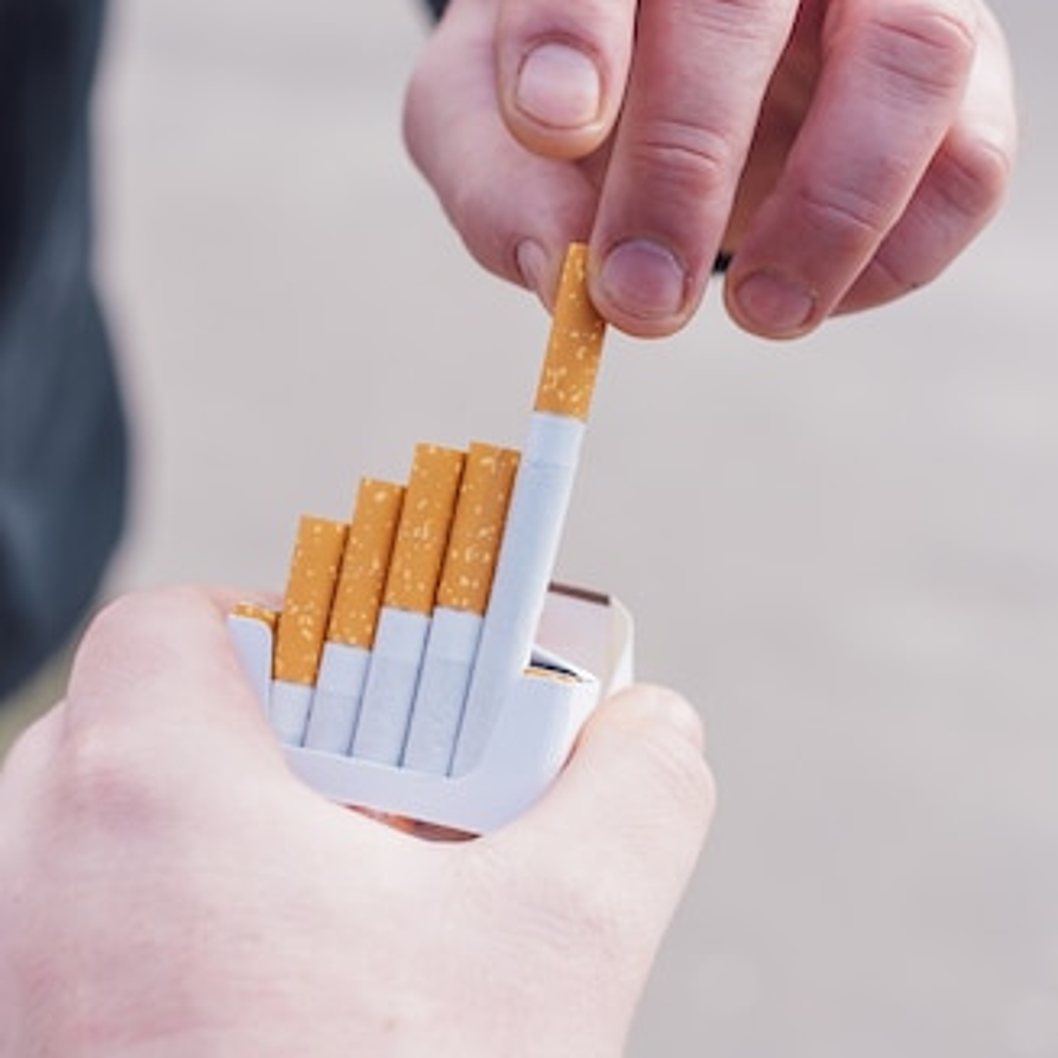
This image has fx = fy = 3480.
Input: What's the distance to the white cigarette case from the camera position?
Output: 51 centimeters.
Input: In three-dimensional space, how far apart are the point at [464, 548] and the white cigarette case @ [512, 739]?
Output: 3 centimeters.
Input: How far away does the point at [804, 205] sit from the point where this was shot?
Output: 52 centimeters.
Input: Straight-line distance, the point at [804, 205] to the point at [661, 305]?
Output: 3 centimeters.
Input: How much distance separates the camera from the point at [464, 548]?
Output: 52 centimeters.
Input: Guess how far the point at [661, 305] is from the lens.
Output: 52 centimeters.
